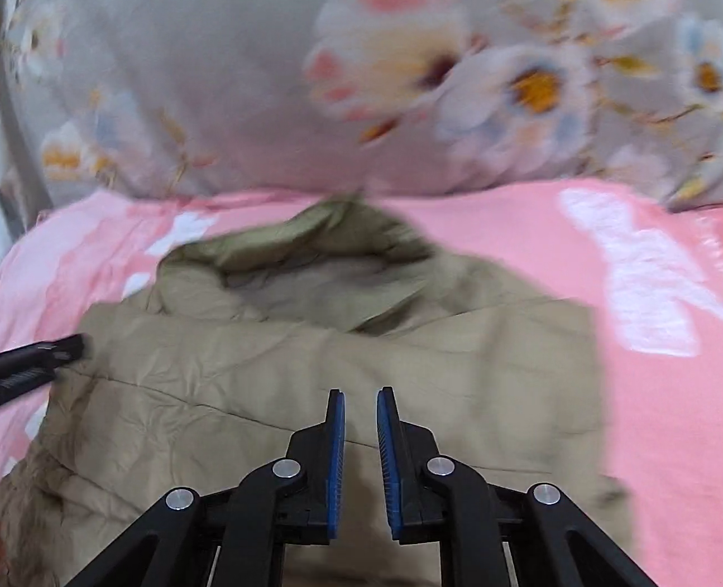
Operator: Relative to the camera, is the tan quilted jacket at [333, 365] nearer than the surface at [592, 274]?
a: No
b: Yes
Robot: b
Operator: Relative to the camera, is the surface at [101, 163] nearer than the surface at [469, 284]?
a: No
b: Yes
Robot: a
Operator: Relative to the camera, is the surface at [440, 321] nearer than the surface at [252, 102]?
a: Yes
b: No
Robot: a
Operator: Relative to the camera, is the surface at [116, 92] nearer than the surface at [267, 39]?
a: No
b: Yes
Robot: a
